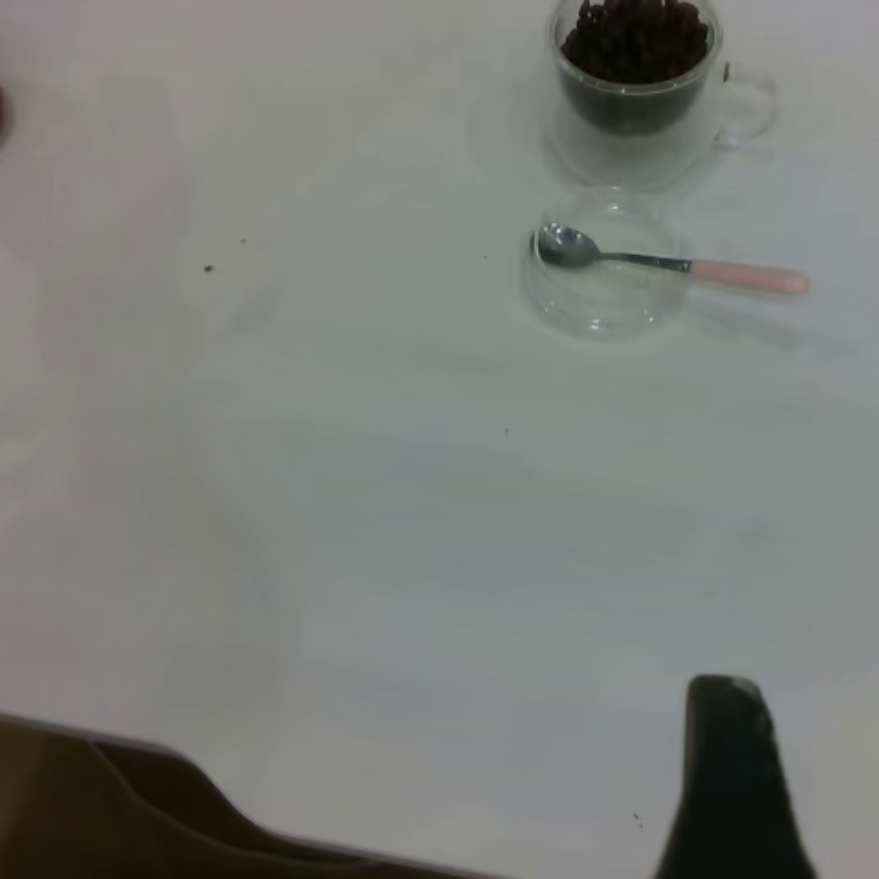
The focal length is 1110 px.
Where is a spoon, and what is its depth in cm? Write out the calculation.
Location: (566, 246)
Endpoints: (536, 241), (799, 292)
Apparent span = √((799 − 536)² + (292 − 241)²) = 268 px
Real span ≈ 14.2 cm
Distance = focal length × real span ÷ apparent span = 1110 × 14.2 ÷ 268 = 58.8 cm
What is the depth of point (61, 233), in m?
0.63
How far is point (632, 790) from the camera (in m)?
0.46
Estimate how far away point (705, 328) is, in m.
0.58
